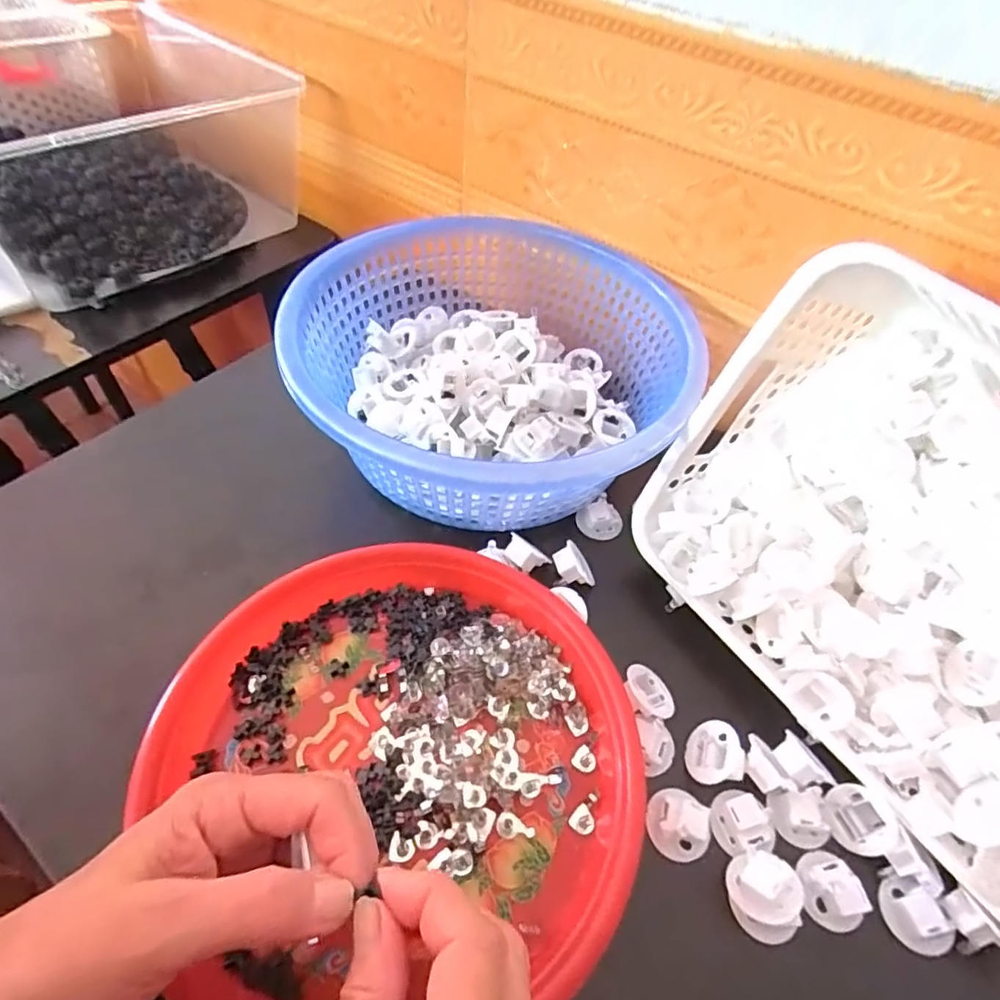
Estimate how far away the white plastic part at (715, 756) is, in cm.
32.2
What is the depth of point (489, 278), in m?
0.382
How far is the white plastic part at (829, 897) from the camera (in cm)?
28.8
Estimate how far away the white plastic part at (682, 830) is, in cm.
30.0
